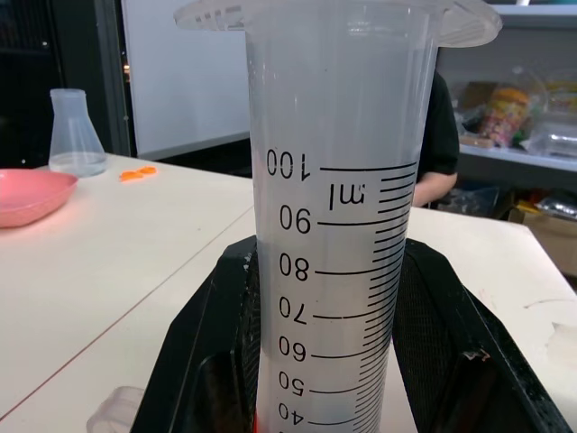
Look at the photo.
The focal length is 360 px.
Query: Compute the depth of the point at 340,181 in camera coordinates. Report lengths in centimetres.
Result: 6.5 centimetres
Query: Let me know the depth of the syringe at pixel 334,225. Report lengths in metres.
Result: 0.067 metres
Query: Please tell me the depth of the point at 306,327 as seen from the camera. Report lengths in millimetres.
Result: 77 millimetres
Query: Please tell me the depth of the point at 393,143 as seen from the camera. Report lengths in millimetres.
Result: 65 millimetres
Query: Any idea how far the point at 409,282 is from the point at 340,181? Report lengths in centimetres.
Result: 3.0 centimetres
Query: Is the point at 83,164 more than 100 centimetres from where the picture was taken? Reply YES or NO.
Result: NO
